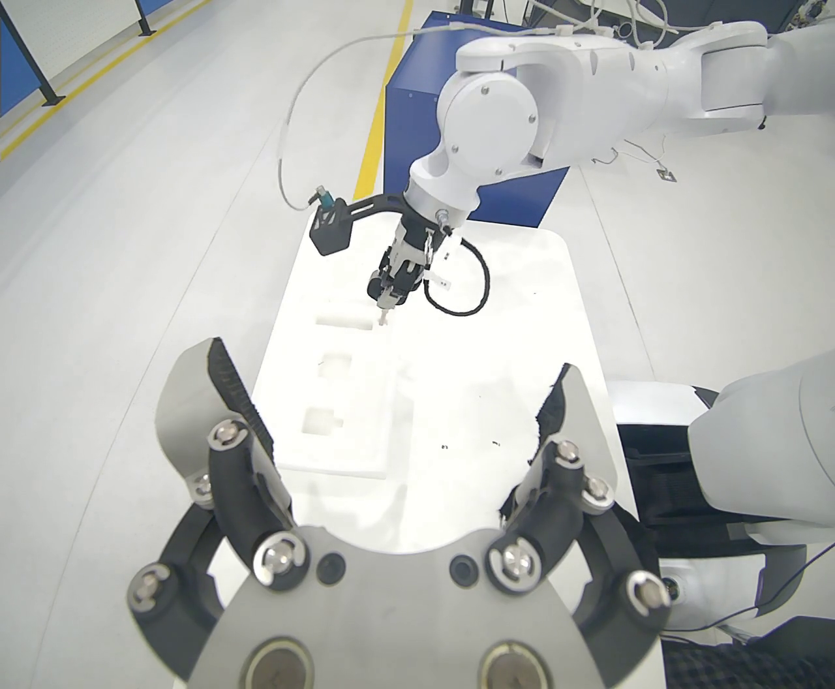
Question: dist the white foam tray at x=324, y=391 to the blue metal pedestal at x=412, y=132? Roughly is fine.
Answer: 58 cm.

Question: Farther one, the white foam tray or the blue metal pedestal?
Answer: The blue metal pedestal.

